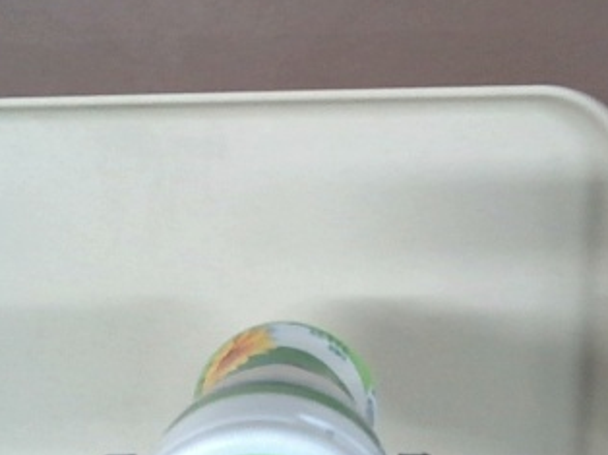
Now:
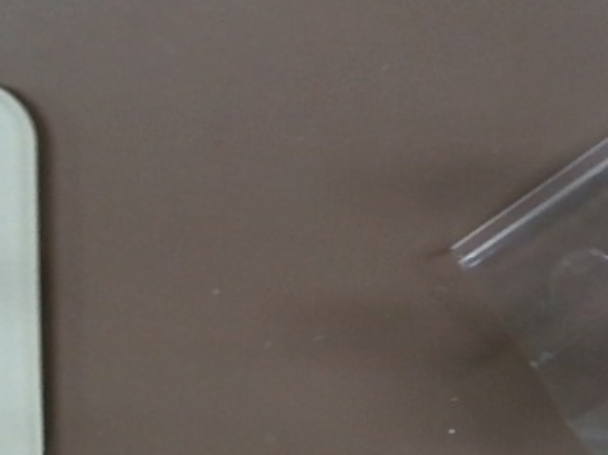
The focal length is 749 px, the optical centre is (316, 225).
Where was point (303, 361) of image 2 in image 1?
out of view
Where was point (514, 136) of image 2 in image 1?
out of view
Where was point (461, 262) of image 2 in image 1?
out of view
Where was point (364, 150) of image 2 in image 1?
out of view
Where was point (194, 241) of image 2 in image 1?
out of view
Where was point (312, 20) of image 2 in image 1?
out of view
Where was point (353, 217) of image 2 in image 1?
out of view
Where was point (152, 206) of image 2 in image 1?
out of view
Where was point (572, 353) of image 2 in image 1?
out of view
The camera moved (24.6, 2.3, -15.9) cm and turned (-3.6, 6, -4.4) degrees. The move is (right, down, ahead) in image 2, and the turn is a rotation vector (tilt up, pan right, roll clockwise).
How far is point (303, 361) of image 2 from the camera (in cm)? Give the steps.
In image 1: out of view, so can't triangulate
Depth ≈ 47.0 cm
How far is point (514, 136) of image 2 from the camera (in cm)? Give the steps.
In image 1: out of view, so can't triangulate
Depth ≈ 43.1 cm
